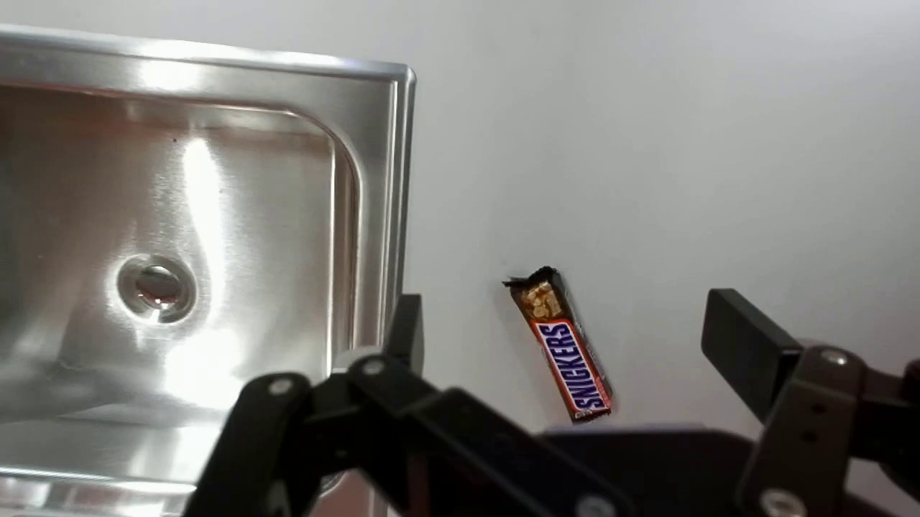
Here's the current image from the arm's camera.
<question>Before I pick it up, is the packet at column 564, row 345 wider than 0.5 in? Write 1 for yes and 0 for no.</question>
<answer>1</answer>
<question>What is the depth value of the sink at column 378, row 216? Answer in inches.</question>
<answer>13.5 in</answer>
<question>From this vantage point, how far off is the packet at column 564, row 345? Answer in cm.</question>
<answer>34.7 cm</answer>
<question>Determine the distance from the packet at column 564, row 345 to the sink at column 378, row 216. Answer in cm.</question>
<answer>14.9 cm</answer>
